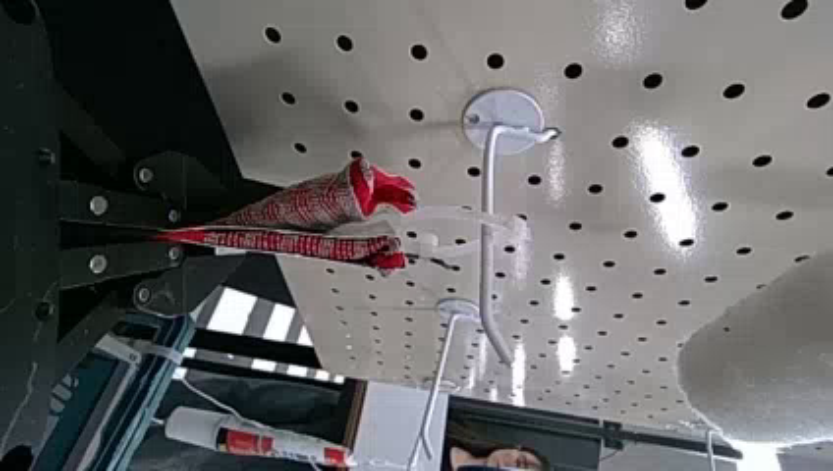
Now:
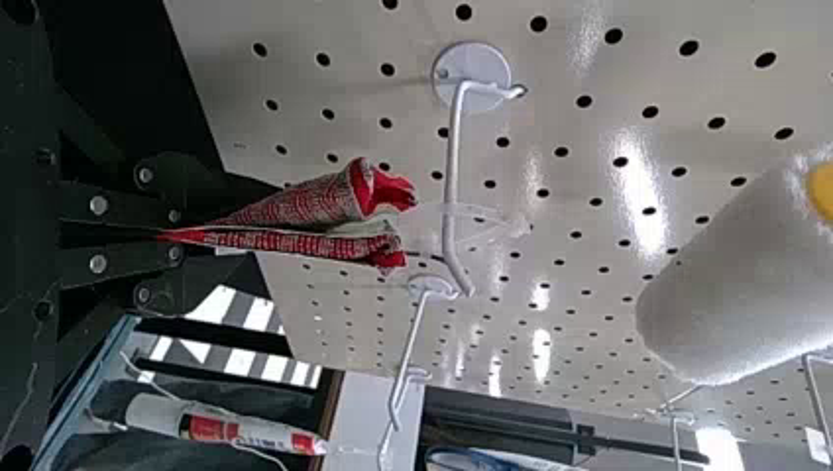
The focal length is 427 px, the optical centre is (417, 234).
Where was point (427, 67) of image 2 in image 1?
[457, 112]
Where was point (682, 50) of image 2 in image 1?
[726, 92]
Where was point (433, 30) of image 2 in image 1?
[464, 77]
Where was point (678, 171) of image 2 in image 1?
[719, 206]
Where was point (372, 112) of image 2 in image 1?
[401, 154]
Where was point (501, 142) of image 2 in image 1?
[533, 180]
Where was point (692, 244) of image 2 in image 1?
[741, 307]
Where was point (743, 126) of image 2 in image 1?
[790, 164]
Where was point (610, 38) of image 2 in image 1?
[648, 83]
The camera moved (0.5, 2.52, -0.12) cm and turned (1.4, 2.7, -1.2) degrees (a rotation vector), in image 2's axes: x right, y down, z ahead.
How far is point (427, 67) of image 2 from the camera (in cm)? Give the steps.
In image 1: (457, 112)
Lens distortion: small
With the camera's turn undone = (457, 112) rotated by (-1.4, -2.7, 1.2) degrees = (439, 124)
Parallax in y = 124 - 67 = 57 px
Pixels from centre = 124 - 234 = -110 px
Depth = (focal length * move down - pixels from centre * move ahead) / parallax = (427 * 2.52 - (-110) * (-0.12)) / 57 = (1076.04 - 13.2) / 57 = 1062.84 / 57 = 18.6 cm
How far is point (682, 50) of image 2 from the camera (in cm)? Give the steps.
In image 1: (726, 92)
Lens distortion: small
With the camera's turn undone = (726, 92) rotated by (-1.4, -2.7, 1.2) degrees = (697, 114)
Parallax in y = 114 - 50 = 64 px
Pixels from centre = 114 - 234 = -120 px
Depth = (focal length * move down - pixels from centre * move ahead) / parallax = (427 * 2.52 - (-120) * (-0.12)) / 64 = (1076.04 - 14.4) / 64 = 1061.64 / 64 = 16.6 cm
